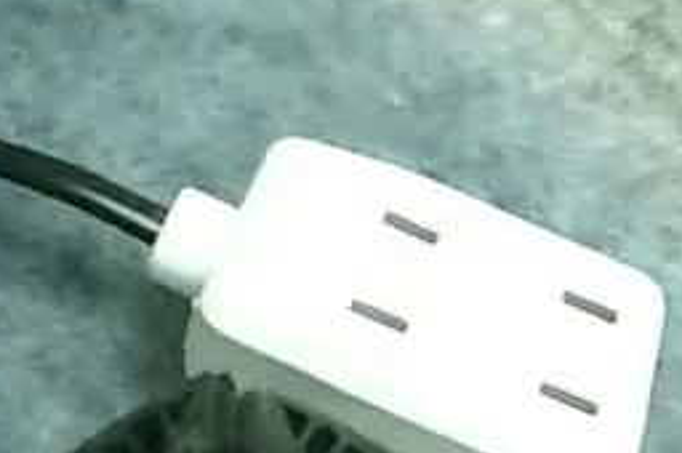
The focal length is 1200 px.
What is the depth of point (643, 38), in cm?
15.2
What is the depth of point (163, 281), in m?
0.138
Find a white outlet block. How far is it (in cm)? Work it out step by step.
Position in the image: (432, 353)
Edges: (177, 204), (641, 436)
Size in the image = √((641 − 177)² + (436 − 204)²) = 519 px
True size ≈ 5.7 cm
Distance = focal length × true size ÷ size in the image = 1200 × 5.7 ÷ 519 = 13.2 cm
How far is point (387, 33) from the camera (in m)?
0.151
